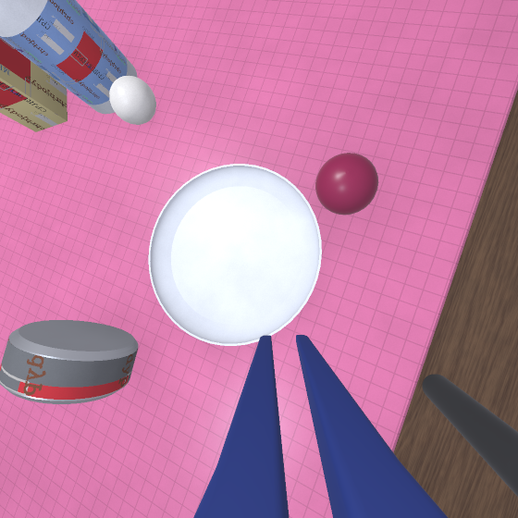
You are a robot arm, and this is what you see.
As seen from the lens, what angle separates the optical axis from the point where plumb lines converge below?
17°
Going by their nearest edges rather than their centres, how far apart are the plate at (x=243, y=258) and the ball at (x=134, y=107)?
80 millimetres
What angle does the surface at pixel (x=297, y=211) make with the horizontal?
28°
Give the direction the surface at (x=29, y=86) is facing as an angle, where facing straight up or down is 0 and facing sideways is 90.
90°
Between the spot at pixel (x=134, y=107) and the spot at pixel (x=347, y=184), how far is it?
200 millimetres
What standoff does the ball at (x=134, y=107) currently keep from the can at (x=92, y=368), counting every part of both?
187 millimetres
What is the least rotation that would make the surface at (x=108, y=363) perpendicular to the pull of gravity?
73°
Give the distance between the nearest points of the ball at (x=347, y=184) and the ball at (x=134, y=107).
170 millimetres
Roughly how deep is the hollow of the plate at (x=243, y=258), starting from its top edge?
11 millimetres
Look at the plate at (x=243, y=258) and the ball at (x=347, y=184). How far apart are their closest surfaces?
8 millimetres
